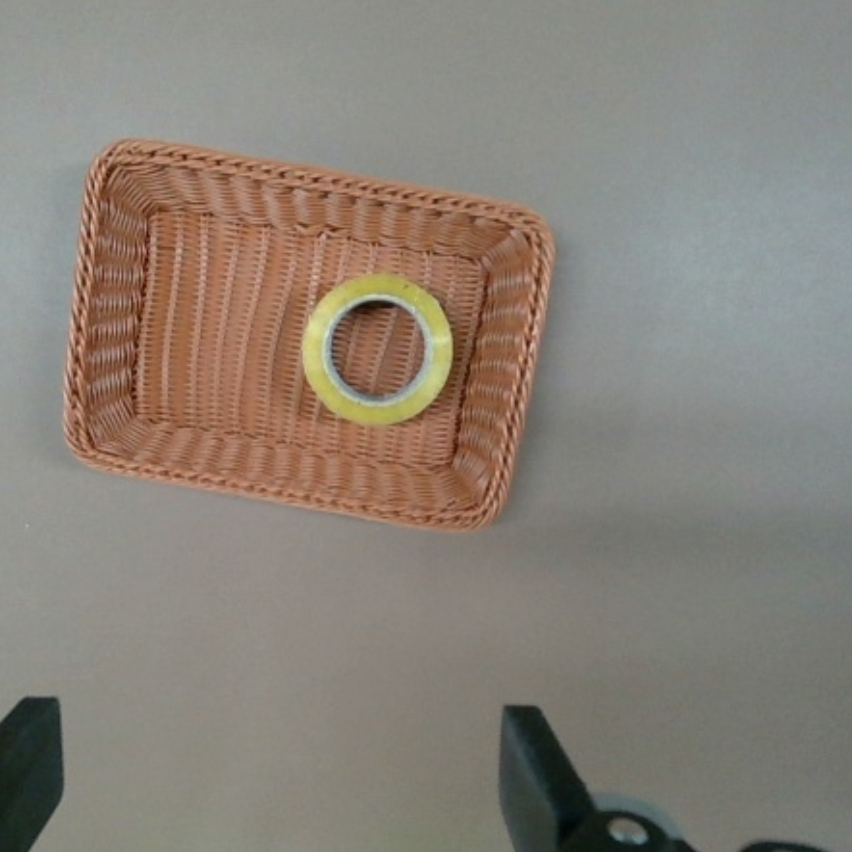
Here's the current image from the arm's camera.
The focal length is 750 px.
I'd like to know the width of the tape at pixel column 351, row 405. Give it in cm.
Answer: ~11.2cm
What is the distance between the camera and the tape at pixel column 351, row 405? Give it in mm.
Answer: ~573mm
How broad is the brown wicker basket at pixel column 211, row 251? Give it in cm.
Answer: ~24.3cm
